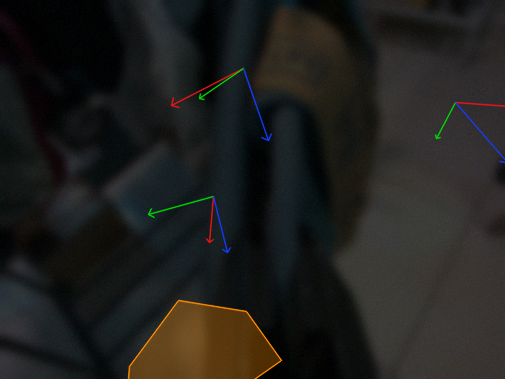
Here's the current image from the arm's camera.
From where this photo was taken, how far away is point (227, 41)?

About 4.4 inches.

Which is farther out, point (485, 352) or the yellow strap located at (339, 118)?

Point (485, 352).

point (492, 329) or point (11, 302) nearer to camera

Point (492, 329).

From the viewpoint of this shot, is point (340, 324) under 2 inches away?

No.

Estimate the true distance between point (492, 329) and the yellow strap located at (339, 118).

About 41.4 inches.

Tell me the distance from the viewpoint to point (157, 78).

About 15.8 inches.

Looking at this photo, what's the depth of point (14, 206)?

About 15.7 inches.

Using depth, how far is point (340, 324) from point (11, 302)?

About 53.0 inches.

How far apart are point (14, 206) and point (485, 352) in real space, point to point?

About 42.6 inches.

